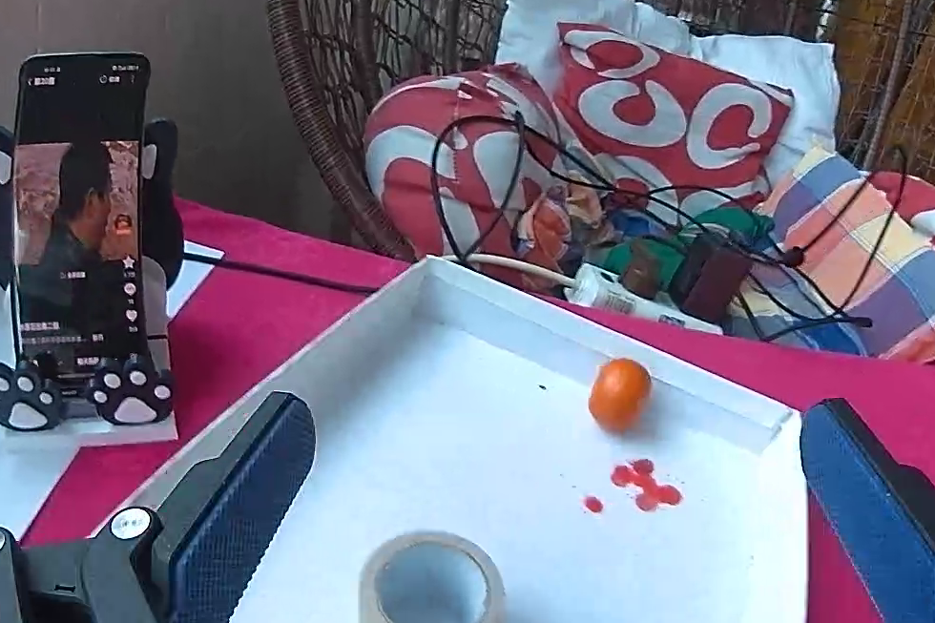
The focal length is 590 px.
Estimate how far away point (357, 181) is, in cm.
42.8
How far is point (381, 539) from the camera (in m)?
0.23
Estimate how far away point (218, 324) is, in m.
0.31
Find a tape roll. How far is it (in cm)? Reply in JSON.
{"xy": [428, 590], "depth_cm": 17.6}
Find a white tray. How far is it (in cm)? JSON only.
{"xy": [449, 387], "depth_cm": 32.5}
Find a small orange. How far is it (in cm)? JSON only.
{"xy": [619, 392], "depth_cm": 31.8}
